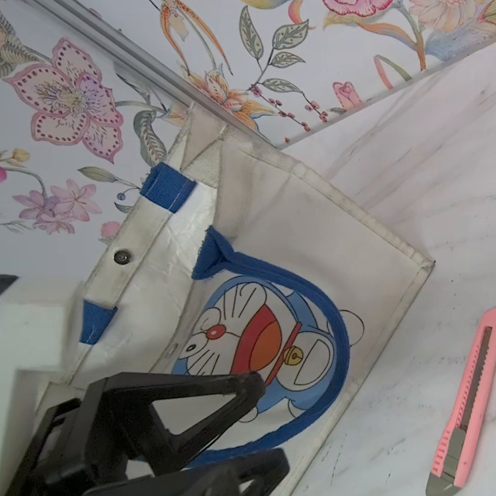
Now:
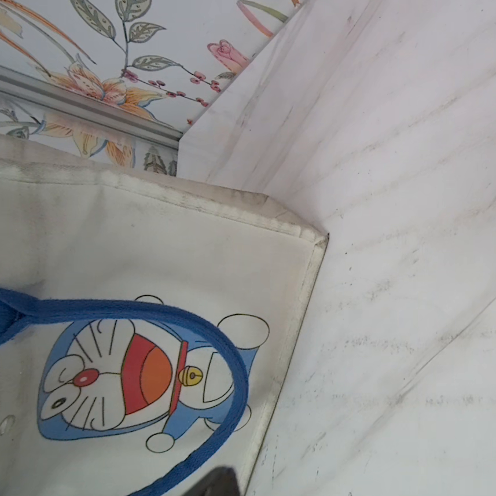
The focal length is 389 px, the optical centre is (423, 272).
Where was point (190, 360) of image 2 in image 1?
[298, 341]
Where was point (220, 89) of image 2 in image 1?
[327, 120]
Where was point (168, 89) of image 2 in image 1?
[282, 109]
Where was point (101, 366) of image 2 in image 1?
[229, 325]
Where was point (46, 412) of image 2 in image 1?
[183, 352]
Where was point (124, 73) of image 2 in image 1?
[252, 88]
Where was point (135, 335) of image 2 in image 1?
[263, 306]
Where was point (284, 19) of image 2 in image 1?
[408, 79]
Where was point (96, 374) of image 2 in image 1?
[223, 331]
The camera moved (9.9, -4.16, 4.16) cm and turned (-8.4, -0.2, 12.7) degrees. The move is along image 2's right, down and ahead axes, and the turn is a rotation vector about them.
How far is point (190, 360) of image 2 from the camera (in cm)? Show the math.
Match in image 1: (298, 341)
Lens distortion: small, but non-square pixels can throw off triangulation
Depth by eye ≈ 35.0 cm
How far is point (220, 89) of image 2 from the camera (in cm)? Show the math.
Match in image 1: (327, 120)
Lens distortion: small, but non-square pixels can throw off triangulation
Depth by eye ≈ 67.2 cm
